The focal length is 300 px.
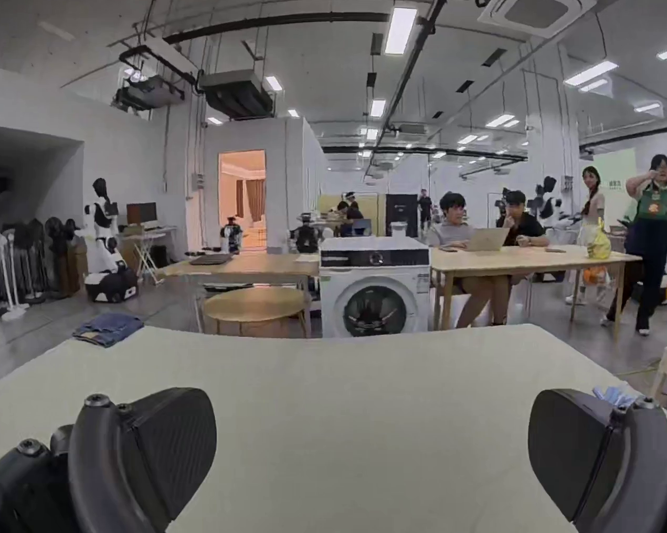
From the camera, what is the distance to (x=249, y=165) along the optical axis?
6280 millimetres

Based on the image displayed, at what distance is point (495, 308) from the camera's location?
6.345 ft

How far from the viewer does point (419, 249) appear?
150.9cm

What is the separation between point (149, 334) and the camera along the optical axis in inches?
43.48

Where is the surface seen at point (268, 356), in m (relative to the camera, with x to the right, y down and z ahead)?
(-0.227, 0.309, 0.995)

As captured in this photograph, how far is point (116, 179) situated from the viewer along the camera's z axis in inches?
171.71

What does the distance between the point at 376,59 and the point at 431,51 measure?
55.54 inches

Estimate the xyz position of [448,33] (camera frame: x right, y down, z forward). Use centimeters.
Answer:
(239.7, -515.1, 489.6)

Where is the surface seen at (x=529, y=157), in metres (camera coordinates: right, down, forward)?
(4.400, -2.463, 5.467)

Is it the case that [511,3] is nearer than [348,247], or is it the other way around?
[348,247]

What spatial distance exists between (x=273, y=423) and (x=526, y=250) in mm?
2121

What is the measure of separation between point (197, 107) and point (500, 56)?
7.273 m

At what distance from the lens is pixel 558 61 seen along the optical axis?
14.207ft

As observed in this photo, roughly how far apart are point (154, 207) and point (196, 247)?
129.6cm

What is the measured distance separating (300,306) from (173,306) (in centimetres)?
212.5

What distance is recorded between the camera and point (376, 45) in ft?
19.006

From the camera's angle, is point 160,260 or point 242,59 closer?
point 160,260

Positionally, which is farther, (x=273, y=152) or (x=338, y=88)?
(x=338, y=88)

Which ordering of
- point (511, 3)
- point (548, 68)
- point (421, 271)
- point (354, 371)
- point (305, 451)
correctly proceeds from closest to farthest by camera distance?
point (305, 451) → point (354, 371) → point (421, 271) → point (511, 3) → point (548, 68)

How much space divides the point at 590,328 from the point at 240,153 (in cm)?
683.2

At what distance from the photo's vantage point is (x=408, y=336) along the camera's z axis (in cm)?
110.5

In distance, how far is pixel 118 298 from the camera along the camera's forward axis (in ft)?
10.373

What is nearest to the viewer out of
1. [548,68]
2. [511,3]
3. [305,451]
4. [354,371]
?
[305,451]
